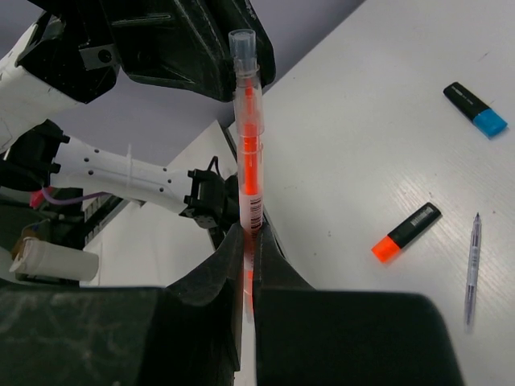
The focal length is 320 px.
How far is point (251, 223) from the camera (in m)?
0.135
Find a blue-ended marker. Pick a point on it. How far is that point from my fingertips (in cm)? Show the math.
Where the fingertips would meet: at (252, 231), depth ≈ 14.9 cm
Blue-ended marker: at (475, 108), depth ≈ 43.7 cm
Forward = object depth - fingertip depth = 43.7 - 14.9 = 28.8 cm
Right of the fingertips ≈ 30.1 cm
Down from the fingertips ≈ -13.4 cm
Distance = sqrt(forward^2 + right^2 + down^2) = sqrt(28.8^2 + 30.1^2 + (-13.4)^2) = 43.8 cm
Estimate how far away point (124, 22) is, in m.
0.137
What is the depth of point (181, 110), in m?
0.758
